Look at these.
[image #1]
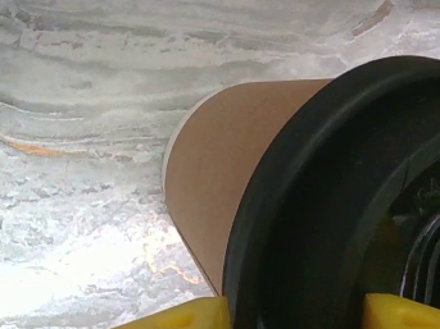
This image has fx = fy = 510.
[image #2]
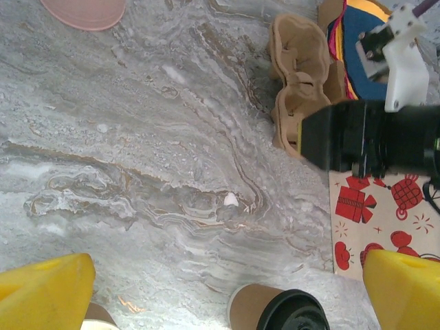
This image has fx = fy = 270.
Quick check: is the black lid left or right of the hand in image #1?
right
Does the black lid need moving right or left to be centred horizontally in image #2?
left
